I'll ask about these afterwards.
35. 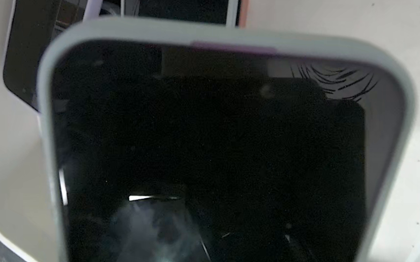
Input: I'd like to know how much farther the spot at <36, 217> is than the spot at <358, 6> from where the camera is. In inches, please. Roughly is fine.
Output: ~4 in
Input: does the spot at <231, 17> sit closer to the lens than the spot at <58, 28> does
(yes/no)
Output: Yes
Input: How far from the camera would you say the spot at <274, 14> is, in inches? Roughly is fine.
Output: ~8 in
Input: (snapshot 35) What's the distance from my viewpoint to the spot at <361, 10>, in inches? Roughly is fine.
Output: ~7 in
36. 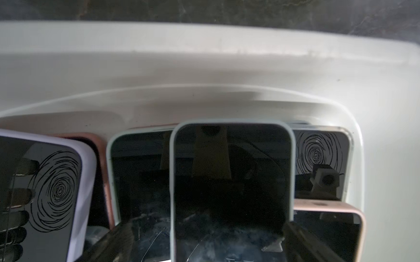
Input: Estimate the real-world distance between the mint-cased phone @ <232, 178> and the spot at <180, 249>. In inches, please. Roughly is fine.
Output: ~2 in
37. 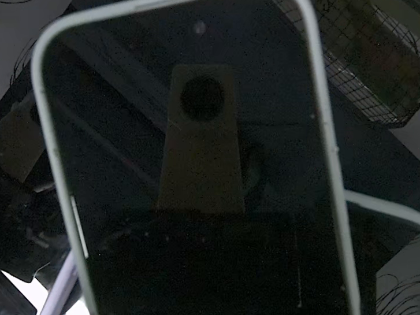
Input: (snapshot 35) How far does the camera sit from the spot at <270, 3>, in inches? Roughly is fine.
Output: ~8 in
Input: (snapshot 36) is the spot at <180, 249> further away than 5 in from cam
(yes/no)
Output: No
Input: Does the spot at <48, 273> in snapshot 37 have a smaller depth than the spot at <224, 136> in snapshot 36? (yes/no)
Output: No
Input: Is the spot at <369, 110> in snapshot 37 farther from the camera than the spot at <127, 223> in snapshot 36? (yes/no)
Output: Yes
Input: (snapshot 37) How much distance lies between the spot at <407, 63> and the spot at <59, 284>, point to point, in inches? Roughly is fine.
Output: ~5 in
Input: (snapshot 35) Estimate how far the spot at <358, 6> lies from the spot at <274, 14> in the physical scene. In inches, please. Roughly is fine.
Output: ~2 in
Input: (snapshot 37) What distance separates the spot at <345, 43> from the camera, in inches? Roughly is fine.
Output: ~5 in
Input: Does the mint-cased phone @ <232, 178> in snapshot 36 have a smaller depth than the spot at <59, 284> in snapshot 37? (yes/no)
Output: Yes
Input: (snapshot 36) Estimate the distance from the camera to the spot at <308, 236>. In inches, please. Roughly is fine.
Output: ~3 in
